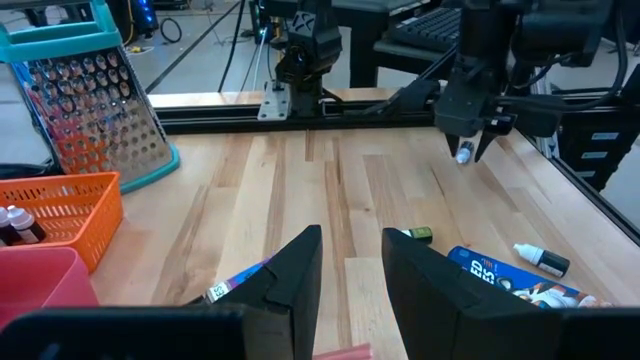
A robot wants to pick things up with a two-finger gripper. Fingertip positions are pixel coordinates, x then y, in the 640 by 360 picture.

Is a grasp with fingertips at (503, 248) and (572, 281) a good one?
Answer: Yes

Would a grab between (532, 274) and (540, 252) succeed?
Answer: Yes

